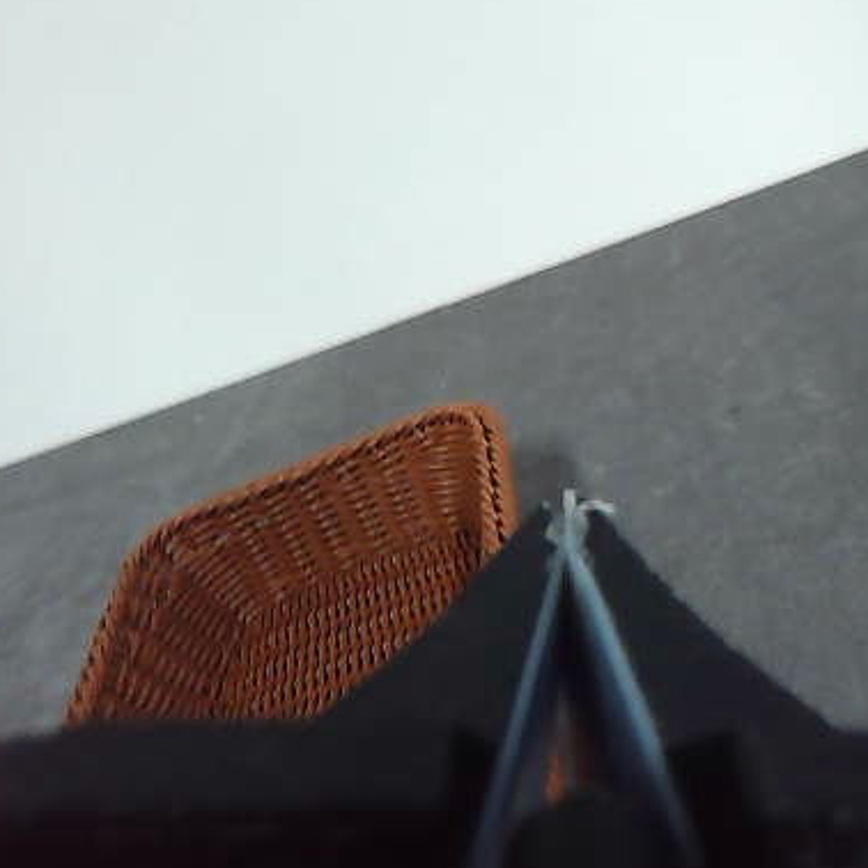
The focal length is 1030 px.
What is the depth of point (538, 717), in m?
0.097
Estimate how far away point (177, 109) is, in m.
0.729
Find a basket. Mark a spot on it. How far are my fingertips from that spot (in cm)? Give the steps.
Where the fingertips would meet: pixel (575, 529), depth ≈ 13.4 cm
Basket: pixel (279, 591), depth ≈ 52.6 cm
Forward = object depth − fingertip depth = 52.6 − 13.4 = 39.2 cm
Right of the fingertips ≈ -15.1 cm
Down from the fingertips ≈ 10.7 cm
Distance = √(forward² + right² + down²) = √(39.2² + (-15.1)² + 10.7²) = 43.3 cm
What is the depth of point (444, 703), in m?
0.081
